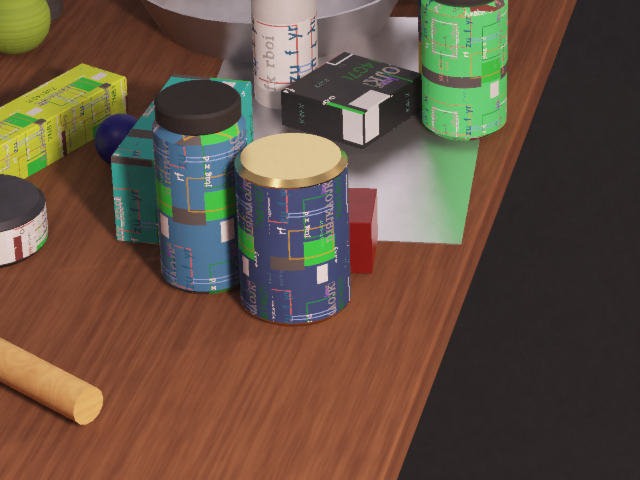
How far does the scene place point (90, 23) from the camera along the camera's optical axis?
2.133m

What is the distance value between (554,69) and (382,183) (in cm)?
208.2

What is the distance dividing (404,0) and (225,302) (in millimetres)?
511

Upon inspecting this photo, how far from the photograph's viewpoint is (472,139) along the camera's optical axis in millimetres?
1923

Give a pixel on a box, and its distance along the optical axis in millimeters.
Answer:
[352, 100], 1921 millimeters

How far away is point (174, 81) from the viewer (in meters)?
1.873

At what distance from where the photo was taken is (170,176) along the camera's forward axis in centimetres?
169.4

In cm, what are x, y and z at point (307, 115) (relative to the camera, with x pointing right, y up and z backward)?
(-0.9, 9.4, -193.5)

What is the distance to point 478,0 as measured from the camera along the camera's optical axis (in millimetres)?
1867

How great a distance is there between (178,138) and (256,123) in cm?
28.5

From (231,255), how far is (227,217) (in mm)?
30

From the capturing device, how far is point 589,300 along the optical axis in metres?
3.311

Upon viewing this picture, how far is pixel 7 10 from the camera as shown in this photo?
6.718 ft

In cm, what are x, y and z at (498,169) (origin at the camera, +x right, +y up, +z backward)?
(13.1, 5.2, -188.6)

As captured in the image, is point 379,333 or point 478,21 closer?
point 379,333

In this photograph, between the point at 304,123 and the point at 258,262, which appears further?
the point at 304,123

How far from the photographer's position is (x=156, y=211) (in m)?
1.783
